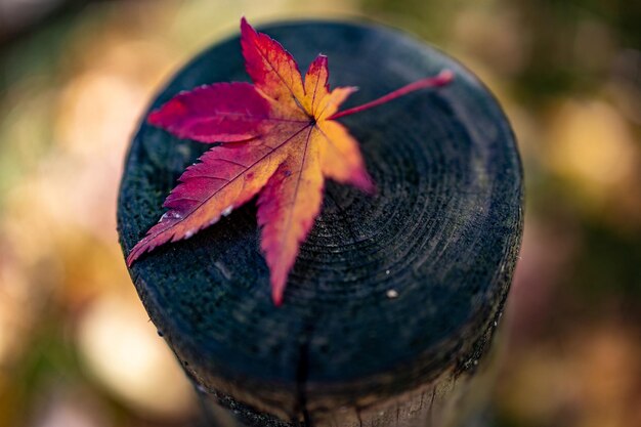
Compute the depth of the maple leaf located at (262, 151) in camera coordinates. 20.3 cm.
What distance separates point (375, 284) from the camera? 19.5 cm.
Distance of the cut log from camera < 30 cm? Yes.
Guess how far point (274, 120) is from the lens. 20.6 cm.
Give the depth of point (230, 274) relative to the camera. 19.8 cm.
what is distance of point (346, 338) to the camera 18.8 cm.
